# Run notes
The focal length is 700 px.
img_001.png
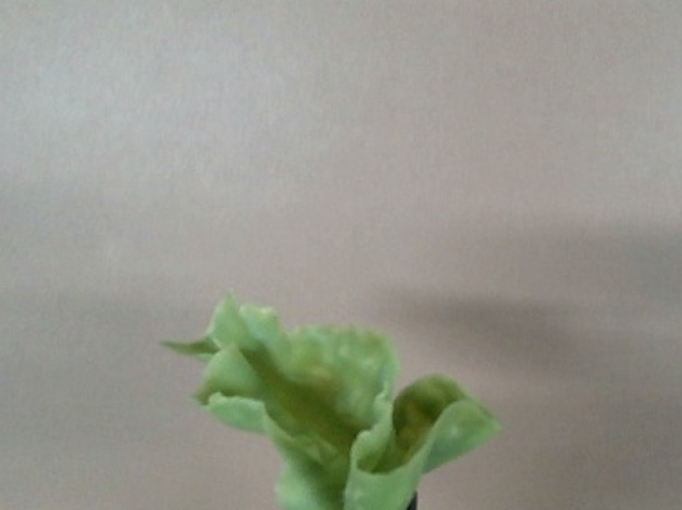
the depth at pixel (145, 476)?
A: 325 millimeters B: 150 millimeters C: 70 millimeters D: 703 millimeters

A

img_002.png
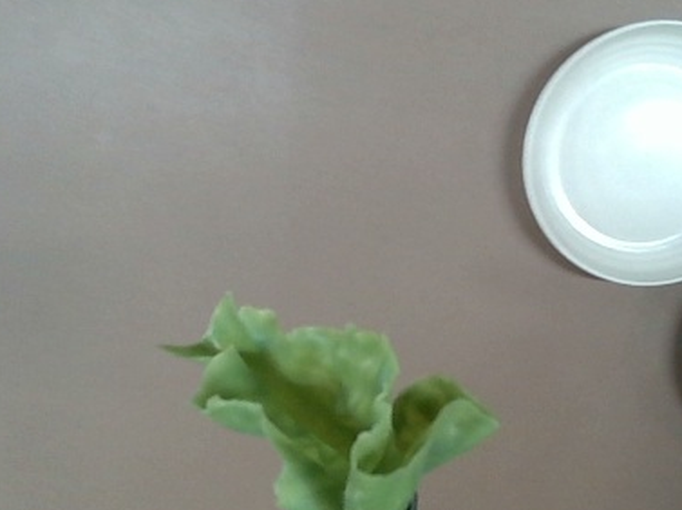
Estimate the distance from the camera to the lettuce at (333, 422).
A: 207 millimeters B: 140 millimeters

B

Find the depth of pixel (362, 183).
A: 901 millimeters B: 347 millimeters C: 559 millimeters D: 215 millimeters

C

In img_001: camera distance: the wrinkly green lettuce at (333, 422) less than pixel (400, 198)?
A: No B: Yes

B

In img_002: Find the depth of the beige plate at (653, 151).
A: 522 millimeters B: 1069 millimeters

A

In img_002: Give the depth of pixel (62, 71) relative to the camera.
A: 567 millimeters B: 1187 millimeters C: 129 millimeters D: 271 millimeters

A

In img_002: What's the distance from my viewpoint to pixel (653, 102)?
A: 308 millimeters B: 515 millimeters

B

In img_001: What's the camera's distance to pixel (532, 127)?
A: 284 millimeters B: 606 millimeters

A

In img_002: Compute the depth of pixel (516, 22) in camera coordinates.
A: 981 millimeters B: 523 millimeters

B

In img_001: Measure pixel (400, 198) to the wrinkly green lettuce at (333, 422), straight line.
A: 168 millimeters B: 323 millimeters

A

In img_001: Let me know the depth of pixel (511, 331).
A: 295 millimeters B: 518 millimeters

A

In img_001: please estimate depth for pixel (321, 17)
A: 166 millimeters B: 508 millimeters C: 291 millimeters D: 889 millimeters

C

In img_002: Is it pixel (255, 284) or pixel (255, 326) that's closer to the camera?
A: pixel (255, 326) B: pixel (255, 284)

A

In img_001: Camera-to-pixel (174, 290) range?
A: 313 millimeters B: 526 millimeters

A

